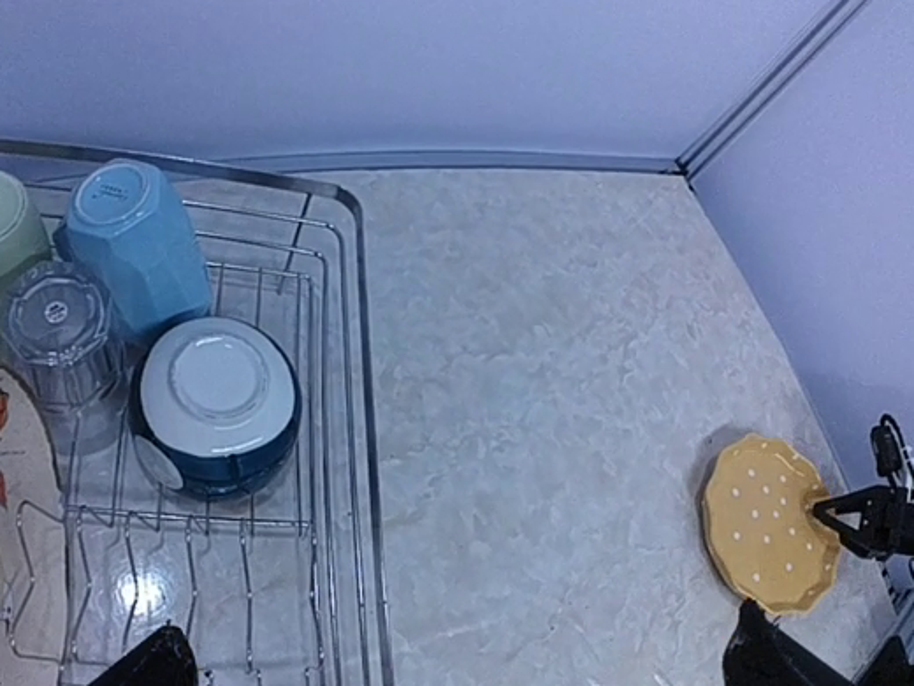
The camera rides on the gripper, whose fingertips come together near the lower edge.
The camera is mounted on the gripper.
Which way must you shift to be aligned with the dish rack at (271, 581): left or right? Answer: left
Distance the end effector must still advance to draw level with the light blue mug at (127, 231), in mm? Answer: 240 millimetres
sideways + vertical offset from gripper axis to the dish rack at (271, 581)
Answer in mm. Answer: left 118 millimetres and down 212 millimetres
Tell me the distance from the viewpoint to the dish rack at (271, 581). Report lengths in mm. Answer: 378 millimetres
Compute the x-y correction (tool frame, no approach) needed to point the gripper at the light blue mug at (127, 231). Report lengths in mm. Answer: left 176 millimetres and up 14 millimetres
